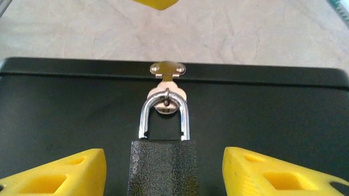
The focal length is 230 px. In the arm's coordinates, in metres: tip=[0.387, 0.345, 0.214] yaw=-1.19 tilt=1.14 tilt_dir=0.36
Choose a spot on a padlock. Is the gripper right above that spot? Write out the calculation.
Padlock: pixel (164, 169)
Where the gripper would land: (162, 168)
Error right in the picture ≈ 0.001 m
Error up in the picture ≈ -0.001 m
Picture right, in the arm's axes = (cos(yaw), sin(yaw)) = (cos(-1.19), sin(-1.19)) = (0.372, -0.928)
Picture up, in the arm's axes = (-sin(yaw), cos(yaw)) = (0.928, 0.372)
Move = error right × picture right + error up × picture up = 0.001 × (0.372, -0.928) + (-0.001) × (0.928, 0.372) = (-0.001, -0.001) m
Target = tip + move = (0.387, 0.345) + (-0.001, -0.001) = (0.386, 0.344) m
Distance to move = √((-0.001)² + (-0.001)²) = 0.001 m
Lined up (within 0.02 m)? 0.001 < 0.02, so yes
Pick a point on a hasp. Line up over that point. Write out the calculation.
Hasp: pixel (167, 69)
Where the gripper would land: (162, 168)
Error right in the picture ≈ 0.005 m
Error up in the picture ≈ 0.063 m
Picture right, in the arm's axes = (cos(yaw), sin(yaw)) = (cos(-1.19), sin(-1.19)) = (0.372, -0.928)
Picture up, in the arm's axes = (-sin(yaw), cos(yaw)) = (0.928, 0.372)
Move = error right × picture right + error up × picture up = 0.005 × (0.372, -0.928) + 0.063 × (0.928, 0.372) = (0.060, 0.019) m
Target = tip + move = (0.387, 0.345) + (0.060, 0.019) = (0.447, 0.364) m
Distance to move = √(0.060² + 0.019²) = 0.063 m
Lined up before the move (within 0.02 m)? 0.063 ≥ 0.02, so no
